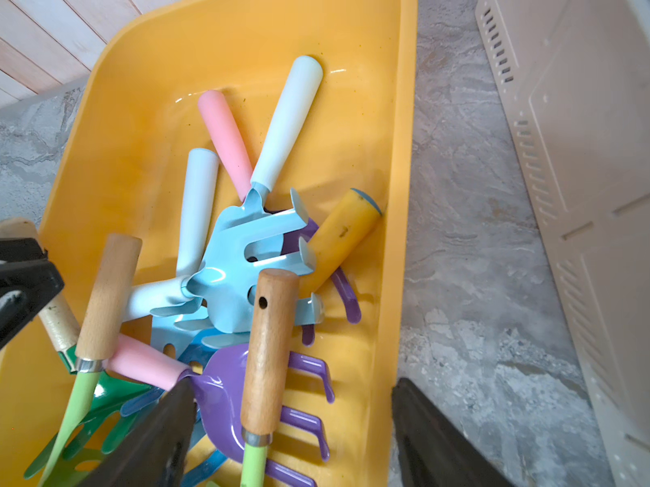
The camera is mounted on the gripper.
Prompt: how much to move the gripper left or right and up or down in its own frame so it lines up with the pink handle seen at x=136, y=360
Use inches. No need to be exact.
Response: The alignment correction needed for the pink handle seen at x=136, y=360 in the gripper's own frame is 4 inches to the left and 2 inches down.

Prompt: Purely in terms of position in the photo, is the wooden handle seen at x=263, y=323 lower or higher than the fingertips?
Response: The wooden handle seen at x=263, y=323 is higher in the photo.

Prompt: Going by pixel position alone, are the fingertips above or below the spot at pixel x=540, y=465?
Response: In the photo, the fingertips are above the spot at pixel x=540, y=465.

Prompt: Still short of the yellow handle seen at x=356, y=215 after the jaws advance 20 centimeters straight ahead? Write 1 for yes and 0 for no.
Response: 0

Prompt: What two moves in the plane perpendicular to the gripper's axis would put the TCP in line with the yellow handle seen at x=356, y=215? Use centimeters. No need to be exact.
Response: To line the gripper up with the yellow handle seen at x=356, y=215 in its own frame, it should move 3 centimeters to the right and 3 centimeters up.

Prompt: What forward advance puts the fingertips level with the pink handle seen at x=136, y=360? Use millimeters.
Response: I'd say 56 millimeters.

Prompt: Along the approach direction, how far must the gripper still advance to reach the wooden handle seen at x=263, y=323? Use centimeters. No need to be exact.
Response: It's 3 centimeters.

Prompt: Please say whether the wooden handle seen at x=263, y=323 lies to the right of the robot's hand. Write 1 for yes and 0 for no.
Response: 0

